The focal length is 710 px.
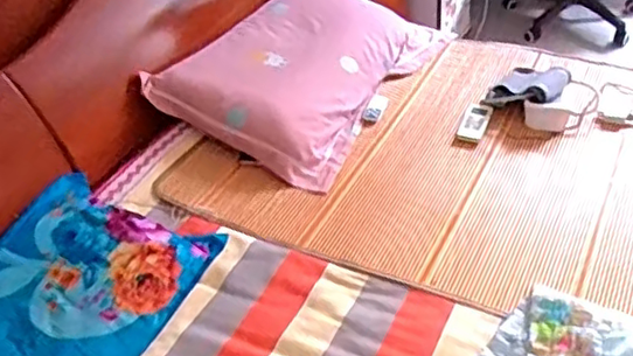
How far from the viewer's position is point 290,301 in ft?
4.097

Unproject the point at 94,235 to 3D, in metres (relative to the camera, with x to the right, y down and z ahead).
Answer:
(-0.416, 0.107, 1.339)

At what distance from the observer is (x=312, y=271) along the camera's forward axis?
129.5cm

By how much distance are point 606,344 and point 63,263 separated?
905 millimetres

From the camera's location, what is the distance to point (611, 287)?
1214 millimetres

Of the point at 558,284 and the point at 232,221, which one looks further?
the point at 232,221

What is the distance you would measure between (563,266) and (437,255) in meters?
0.222

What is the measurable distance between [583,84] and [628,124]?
5.68 inches

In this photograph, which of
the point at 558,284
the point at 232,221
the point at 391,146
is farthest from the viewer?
the point at 391,146

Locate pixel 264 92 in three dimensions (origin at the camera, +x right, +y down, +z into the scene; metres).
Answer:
(-0.118, -0.194, 1.614)

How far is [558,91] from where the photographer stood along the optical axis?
165.0cm

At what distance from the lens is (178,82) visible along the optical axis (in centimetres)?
158.2

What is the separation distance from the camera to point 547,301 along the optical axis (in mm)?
1157

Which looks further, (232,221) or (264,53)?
(264,53)

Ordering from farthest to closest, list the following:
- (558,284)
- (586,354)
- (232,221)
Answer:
(232,221), (558,284), (586,354)

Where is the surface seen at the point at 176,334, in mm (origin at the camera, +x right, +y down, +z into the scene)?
(-241, 270, 1242)

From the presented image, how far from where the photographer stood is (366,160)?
5.124 feet

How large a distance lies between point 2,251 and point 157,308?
301mm

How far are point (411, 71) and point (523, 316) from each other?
830 mm

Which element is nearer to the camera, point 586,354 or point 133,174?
point 586,354

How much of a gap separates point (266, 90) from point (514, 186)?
1.917ft

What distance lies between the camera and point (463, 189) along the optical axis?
1.461 metres

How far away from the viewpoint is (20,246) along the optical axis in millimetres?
1304
